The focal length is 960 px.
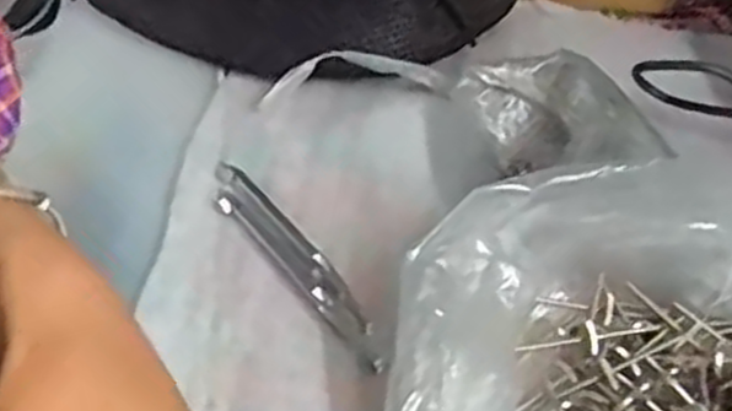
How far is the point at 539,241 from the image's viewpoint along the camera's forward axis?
0.378 m

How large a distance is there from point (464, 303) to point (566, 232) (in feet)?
0.227

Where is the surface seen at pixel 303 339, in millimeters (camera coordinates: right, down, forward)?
(-23, 51, 376)

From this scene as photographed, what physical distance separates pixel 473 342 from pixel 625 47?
10.94 inches

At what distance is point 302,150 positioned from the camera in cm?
46.4

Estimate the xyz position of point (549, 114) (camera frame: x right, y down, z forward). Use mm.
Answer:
(92, -46, 472)

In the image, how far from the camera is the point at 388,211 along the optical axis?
428 mm

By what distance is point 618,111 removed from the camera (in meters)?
0.439

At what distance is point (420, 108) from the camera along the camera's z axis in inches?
19.14

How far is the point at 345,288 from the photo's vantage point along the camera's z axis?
38.3 centimetres

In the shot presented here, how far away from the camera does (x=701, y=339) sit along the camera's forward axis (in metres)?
0.347

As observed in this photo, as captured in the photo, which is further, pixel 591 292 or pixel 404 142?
pixel 404 142

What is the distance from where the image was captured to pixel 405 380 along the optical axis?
0.314 metres

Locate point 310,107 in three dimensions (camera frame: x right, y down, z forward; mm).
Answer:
(-27, -49, 491)

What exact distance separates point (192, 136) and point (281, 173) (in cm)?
5.8

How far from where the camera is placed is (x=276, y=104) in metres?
0.482

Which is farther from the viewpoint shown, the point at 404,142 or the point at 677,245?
the point at 404,142

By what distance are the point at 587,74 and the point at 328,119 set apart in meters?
0.130

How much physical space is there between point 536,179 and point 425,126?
125 mm

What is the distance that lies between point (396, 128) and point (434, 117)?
2.0 centimetres
